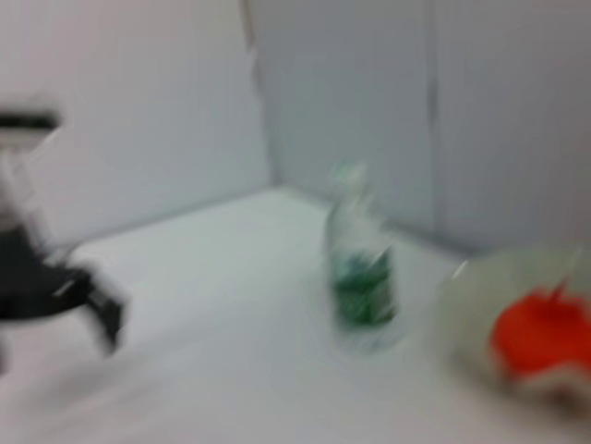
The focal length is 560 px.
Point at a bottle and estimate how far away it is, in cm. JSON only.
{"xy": [357, 244], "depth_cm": 48.1}
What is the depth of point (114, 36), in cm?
81.1
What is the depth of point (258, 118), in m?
0.971
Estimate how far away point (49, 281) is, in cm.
42.4
